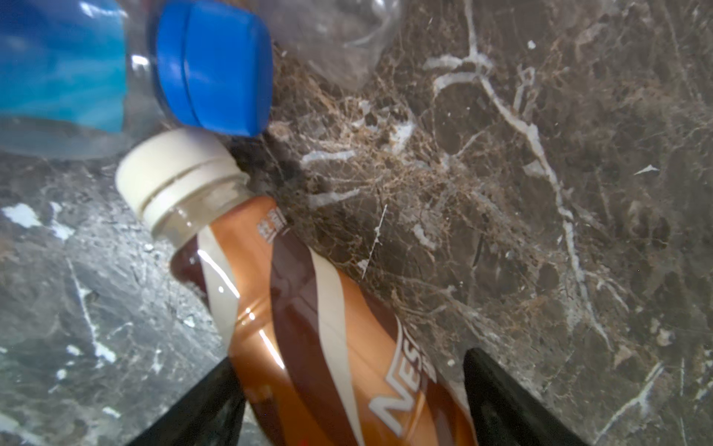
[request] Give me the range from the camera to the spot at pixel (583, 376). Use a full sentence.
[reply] The image puts the spot at pixel (583, 376) at a depth of 0.157 m.
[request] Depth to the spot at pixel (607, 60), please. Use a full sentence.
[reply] Measured from the camera, the spot at pixel (607, 60) is 0.129 m away.
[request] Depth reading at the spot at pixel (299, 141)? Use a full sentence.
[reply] The camera sees the spot at pixel (299, 141) at a depth of 0.105 m.
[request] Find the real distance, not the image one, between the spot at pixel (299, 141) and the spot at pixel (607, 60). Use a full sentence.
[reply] A string stretched from the spot at pixel (299, 141) to the spot at pixel (607, 60) would measure 0.163 m.
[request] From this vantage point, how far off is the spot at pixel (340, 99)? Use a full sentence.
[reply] The spot at pixel (340, 99) appears at a camera distance of 0.106 m.
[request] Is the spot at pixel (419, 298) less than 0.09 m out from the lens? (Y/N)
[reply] N
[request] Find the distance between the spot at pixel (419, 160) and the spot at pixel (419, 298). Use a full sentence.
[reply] From the spot at pixel (419, 160) to the spot at pixel (419, 298) it is 0.064 m.
